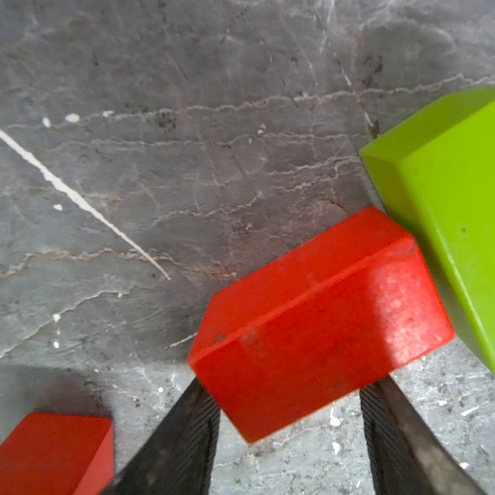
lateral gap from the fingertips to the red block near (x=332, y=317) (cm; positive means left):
-0.9
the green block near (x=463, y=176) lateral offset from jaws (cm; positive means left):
-3.6
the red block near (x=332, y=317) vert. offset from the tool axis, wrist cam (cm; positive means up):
+3.8
